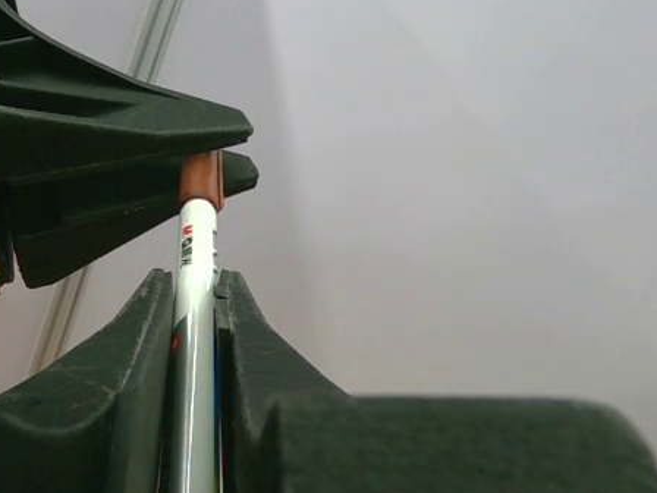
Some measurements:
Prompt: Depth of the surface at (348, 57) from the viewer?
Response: 75.7 cm

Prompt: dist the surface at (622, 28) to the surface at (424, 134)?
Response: 21.3 cm

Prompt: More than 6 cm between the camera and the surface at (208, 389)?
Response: yes

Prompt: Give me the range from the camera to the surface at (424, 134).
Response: 72.8 cm

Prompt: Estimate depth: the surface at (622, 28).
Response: 65.9 cm

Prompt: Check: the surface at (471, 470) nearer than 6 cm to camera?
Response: yes

